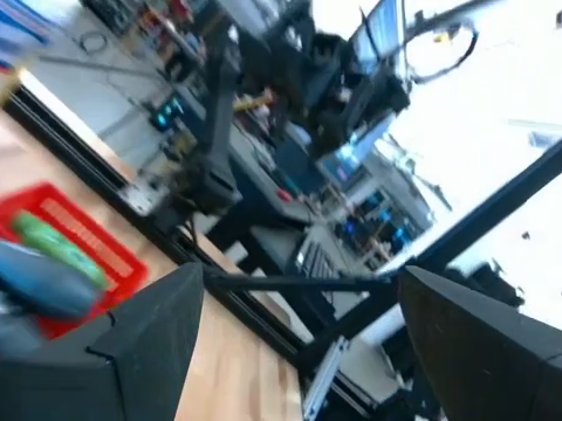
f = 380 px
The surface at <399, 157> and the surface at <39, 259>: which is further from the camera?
The surface at <399, 157>.

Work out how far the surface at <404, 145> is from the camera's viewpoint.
3.85m.

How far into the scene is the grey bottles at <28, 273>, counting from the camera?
0.31m.

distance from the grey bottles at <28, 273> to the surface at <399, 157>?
3.86m.

